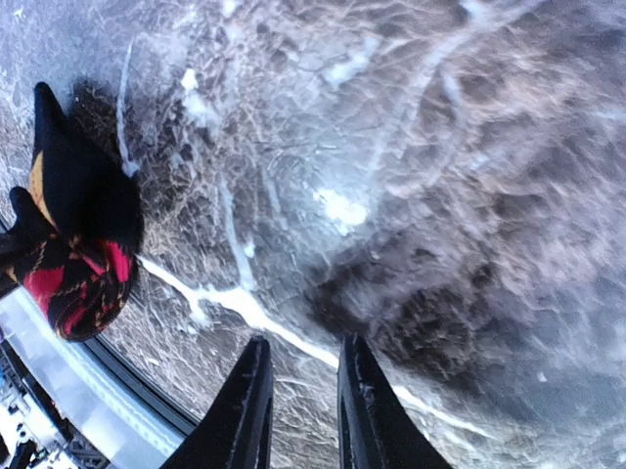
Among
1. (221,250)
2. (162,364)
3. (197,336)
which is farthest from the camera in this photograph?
(162,364)

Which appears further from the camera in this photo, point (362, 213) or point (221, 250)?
point (221, 250)

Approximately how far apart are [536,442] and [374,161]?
0.114 meters

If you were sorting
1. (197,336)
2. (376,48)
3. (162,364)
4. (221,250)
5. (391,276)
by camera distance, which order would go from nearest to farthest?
1. (376,48)
2. (391,276)
3. (221,250)
4. (197,336)
5. (162,364)

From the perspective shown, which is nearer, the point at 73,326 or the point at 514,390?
the point at 514,390

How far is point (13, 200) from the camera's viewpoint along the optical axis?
0.138 meters

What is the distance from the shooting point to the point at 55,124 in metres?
0.110

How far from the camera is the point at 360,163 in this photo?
7.7 centimetres

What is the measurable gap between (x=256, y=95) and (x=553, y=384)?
0.393ft

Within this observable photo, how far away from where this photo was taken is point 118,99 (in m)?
0.102

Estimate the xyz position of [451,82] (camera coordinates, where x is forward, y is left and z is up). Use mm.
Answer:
(61, -31, 32)

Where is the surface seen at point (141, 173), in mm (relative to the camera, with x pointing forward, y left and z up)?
(110, 59, 22)

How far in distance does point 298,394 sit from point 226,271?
5.7 centimetres

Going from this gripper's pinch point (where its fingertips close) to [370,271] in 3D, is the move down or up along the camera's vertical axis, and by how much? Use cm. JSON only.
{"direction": "up", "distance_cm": 2.0}

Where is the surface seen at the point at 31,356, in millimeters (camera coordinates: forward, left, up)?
(398, 443, -197)

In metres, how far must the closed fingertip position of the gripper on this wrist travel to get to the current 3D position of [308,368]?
0.037

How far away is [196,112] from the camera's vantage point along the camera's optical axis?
0.091 metres

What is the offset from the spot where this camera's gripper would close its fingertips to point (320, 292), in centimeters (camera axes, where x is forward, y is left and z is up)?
(1.6, -0.4, 1.3)

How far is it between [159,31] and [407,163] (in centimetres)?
8.3

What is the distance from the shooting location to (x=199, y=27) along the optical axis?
79 mm

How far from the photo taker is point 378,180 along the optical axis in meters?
0.077

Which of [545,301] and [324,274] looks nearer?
[545,301]

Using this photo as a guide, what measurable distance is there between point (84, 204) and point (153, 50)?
0.207 feet

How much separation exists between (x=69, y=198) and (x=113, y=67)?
0.052 metres

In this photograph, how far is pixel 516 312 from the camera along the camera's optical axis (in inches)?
2.89

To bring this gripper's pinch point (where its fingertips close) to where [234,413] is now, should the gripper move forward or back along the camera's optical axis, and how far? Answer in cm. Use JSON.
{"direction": "back", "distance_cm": 3.1}

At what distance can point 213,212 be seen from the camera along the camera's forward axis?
0.336ft
